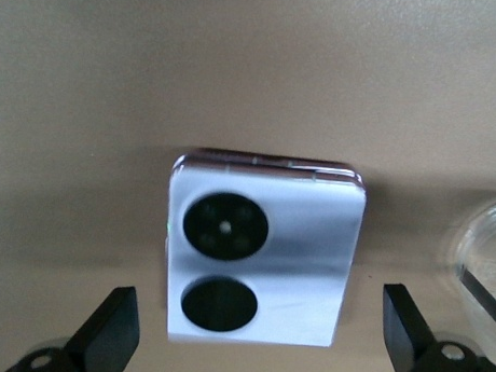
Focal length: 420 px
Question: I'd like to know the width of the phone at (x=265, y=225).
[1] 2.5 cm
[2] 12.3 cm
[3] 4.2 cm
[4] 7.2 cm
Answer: 4

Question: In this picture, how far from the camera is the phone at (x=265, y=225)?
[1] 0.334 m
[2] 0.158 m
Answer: 2

